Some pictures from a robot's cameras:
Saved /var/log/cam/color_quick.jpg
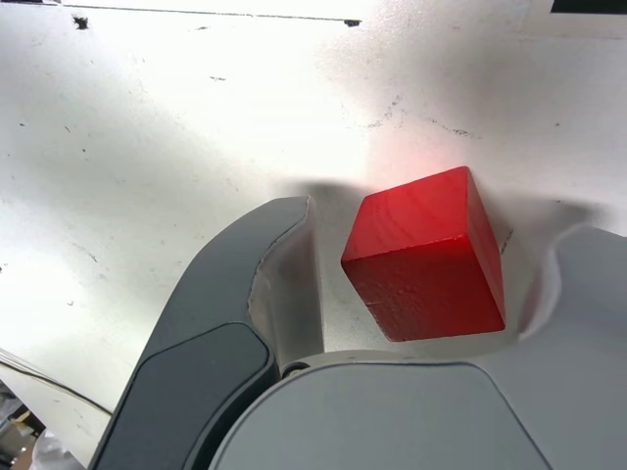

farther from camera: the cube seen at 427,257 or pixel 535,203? pixel 535,203
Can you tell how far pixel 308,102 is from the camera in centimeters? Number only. 13.4
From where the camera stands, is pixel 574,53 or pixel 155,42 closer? pixel 574,53
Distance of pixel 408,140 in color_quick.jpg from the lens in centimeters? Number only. 13.2
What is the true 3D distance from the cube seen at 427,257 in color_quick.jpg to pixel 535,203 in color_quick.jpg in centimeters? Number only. 5.5
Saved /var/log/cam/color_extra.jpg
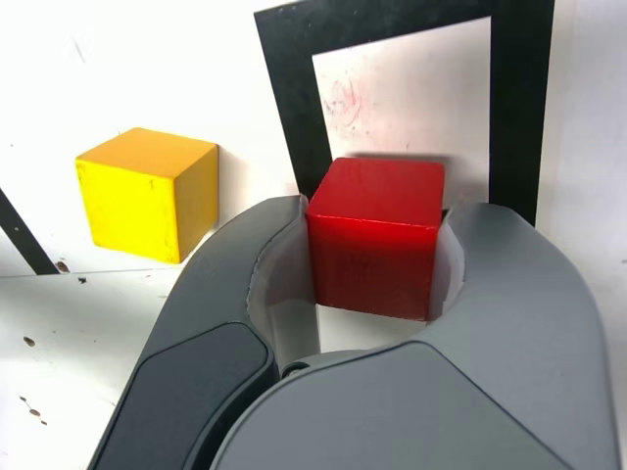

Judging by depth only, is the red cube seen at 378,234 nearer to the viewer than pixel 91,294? Yes.
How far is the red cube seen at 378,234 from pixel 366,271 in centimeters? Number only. 1.4
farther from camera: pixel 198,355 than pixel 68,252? No.
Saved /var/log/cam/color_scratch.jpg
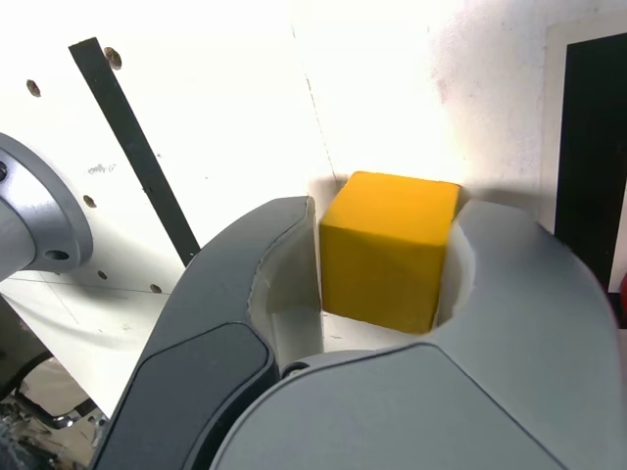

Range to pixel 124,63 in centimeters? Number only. 16.5
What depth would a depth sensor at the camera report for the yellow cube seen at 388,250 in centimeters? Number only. 11.3
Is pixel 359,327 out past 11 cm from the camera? Yes.
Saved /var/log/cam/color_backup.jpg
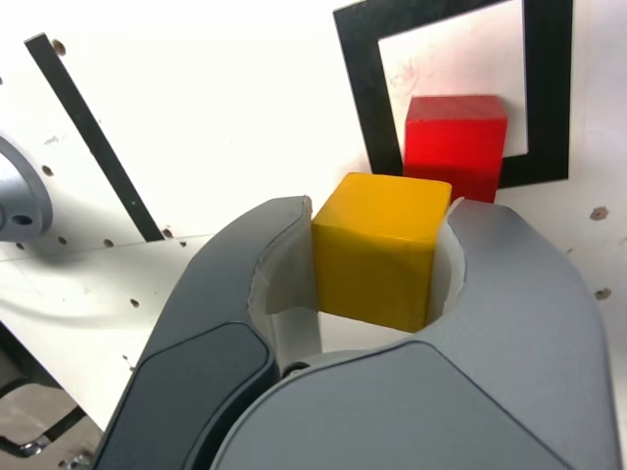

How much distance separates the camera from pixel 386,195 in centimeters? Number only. 12.6
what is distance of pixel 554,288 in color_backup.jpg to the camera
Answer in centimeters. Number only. 7.1
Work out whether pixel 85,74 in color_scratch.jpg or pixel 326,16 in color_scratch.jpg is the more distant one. pixel 85,74 in color_scratch.jpg
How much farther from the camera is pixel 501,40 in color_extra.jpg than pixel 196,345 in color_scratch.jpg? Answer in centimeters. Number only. 5.5
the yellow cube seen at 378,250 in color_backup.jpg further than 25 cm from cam No.
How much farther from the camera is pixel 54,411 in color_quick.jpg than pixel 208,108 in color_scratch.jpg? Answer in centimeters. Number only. 32.8
